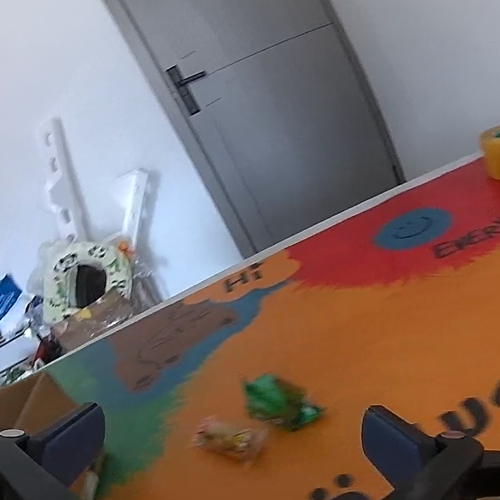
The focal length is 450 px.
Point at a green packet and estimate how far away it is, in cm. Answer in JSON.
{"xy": [278, 399], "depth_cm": 29.2}
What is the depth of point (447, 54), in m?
1.05
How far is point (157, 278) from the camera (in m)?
2.13
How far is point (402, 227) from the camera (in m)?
0.49
